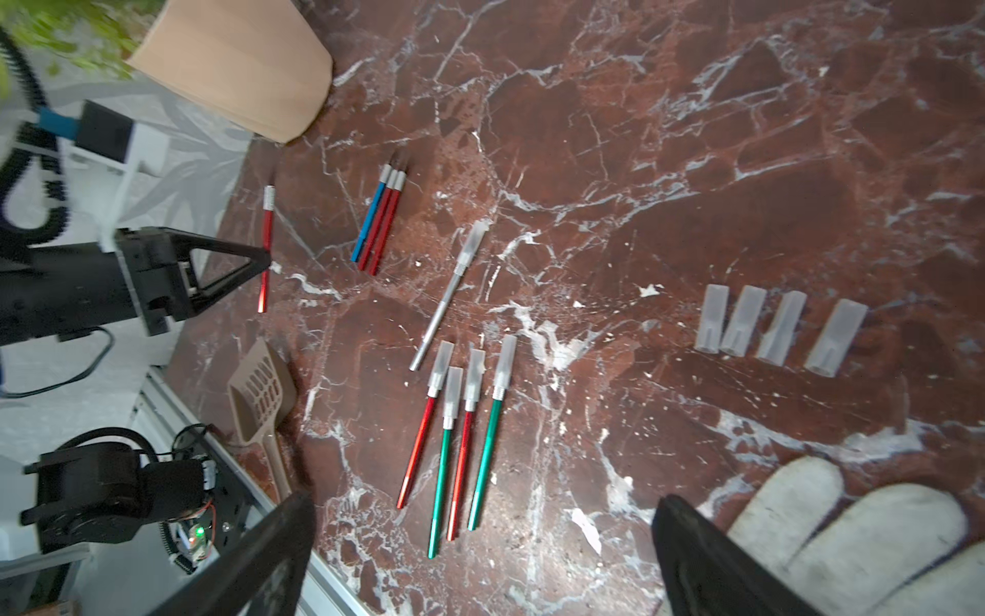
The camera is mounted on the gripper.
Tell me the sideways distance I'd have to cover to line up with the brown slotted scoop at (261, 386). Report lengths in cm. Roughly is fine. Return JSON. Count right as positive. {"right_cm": -28}
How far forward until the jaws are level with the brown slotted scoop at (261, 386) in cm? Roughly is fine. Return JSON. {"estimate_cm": 29}
